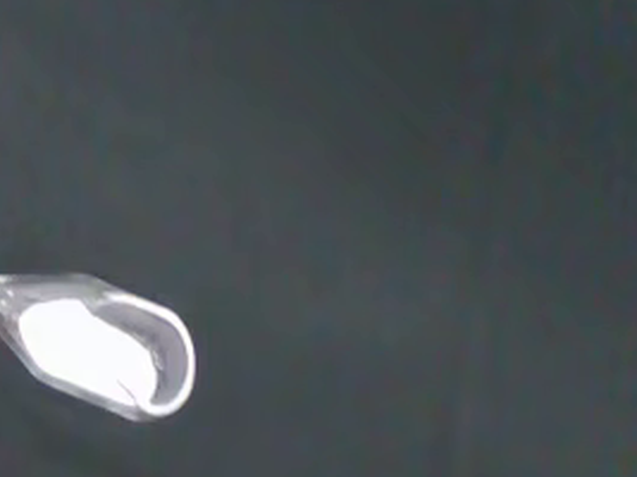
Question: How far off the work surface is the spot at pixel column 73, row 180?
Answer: 0.0 centimetres

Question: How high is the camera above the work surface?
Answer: 41.8 centimetres

